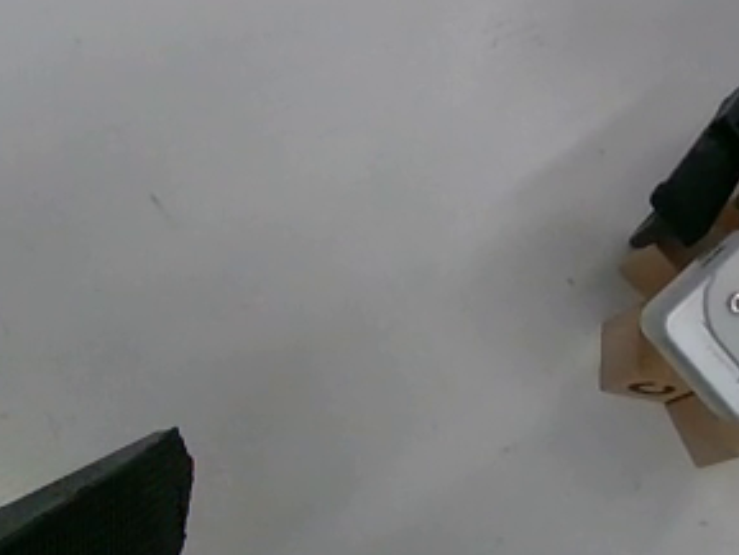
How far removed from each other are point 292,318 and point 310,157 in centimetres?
6.5

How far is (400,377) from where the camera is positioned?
1.218ft

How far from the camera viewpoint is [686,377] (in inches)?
10.15

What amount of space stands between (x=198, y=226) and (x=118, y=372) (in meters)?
0.060

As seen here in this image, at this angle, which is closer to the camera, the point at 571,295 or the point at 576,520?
the point at 576,520

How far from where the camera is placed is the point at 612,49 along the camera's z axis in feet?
1.487

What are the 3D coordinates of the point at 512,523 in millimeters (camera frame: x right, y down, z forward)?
(53, 91, 365)

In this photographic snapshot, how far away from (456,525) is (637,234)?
0.137 meters

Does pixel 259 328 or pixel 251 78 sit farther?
pixel 251 78

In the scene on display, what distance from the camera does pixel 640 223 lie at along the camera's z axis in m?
0.426

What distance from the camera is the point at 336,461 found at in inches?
13.94

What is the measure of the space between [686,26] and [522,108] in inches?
4.28

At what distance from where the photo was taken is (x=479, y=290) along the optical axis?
15.46 inches

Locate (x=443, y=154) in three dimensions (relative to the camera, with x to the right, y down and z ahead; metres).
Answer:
(0.031, -0.049, 0.408)

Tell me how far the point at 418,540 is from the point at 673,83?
0.247 m

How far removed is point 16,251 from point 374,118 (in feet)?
0.464

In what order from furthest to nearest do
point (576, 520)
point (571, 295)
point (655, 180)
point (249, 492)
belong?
point (655, 180) > point (571, 295) > point (576, 520) > point (249, 492)

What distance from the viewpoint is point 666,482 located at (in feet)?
1.274

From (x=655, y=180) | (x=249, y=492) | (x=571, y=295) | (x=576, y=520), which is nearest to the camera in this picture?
(x=249, y=492)

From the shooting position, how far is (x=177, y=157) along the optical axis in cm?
37.5

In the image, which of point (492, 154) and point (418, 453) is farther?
point (492, 154)

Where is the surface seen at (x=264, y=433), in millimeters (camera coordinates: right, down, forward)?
(-35, 54, 351)

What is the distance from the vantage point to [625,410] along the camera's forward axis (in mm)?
394
